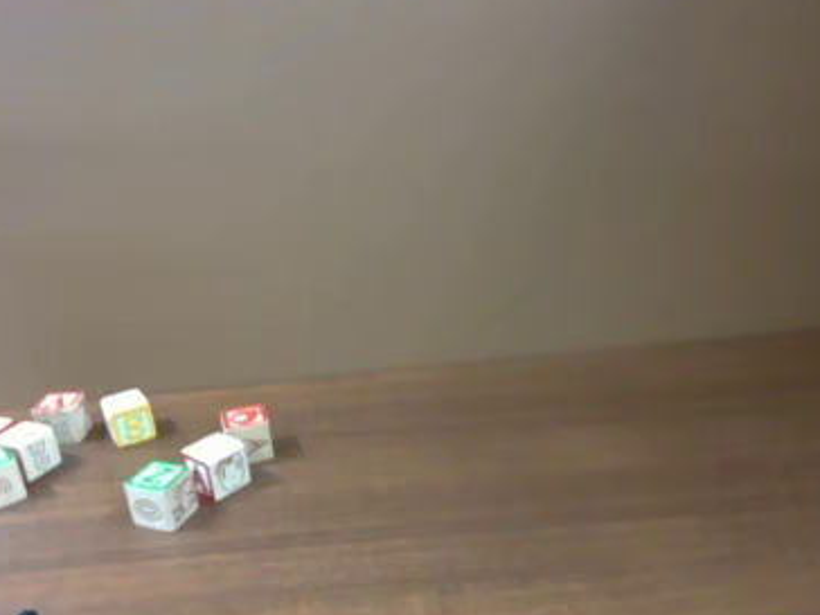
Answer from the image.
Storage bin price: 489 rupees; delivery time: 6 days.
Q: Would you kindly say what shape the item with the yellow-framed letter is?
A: A cube
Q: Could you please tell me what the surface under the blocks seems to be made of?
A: It seems to be made of wood or a wood-look material.
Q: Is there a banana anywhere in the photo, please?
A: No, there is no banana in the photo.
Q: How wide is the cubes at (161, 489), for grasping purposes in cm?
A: 3.9
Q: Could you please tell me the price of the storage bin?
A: 489 rupees
